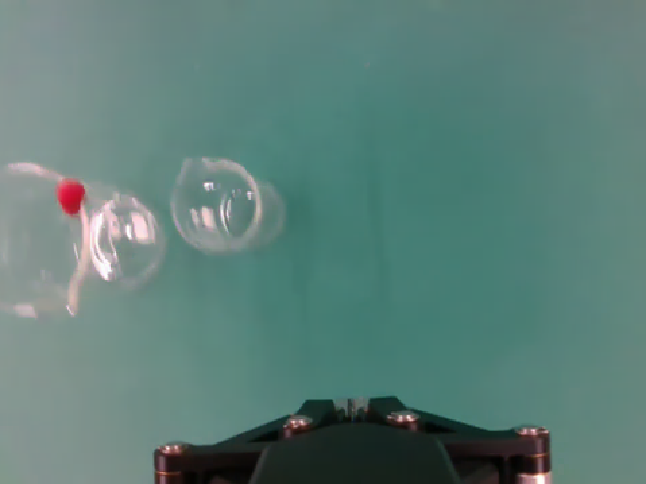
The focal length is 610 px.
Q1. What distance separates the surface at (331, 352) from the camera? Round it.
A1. ~0.45 m

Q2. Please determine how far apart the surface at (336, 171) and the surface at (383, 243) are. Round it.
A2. ~0.06 m

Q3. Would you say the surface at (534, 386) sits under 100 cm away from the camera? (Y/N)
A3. Y

